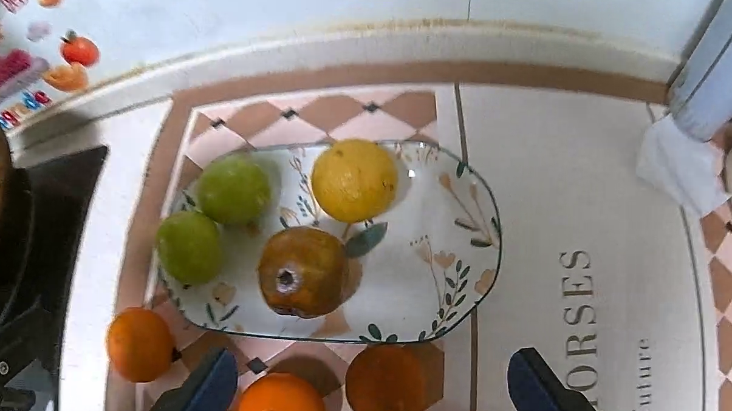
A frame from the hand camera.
the brown fruit at 304,262 width across: 5.5cm.
the yellow citrus at 355,177 aperture needed: 5.9cm.
the brown fruit at 304,262 depth (from camera): 22.5cm.
